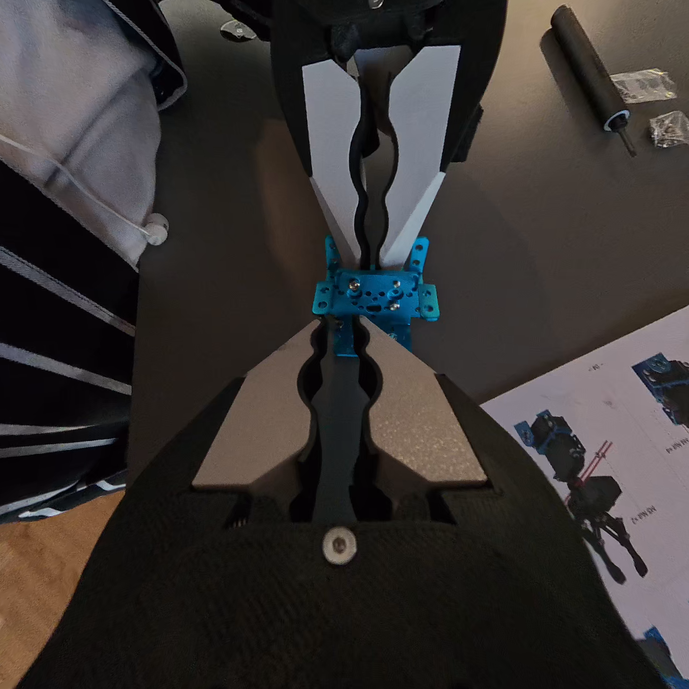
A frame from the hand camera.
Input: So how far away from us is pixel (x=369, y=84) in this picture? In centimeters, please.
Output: 14.3 centimetres
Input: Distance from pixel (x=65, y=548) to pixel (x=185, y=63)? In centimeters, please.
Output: 132.3 centimetres
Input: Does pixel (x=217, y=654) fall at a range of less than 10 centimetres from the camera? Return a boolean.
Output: True
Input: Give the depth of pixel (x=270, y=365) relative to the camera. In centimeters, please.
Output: 10.0 centimetres
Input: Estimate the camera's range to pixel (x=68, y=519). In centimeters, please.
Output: 91.9 centimetres
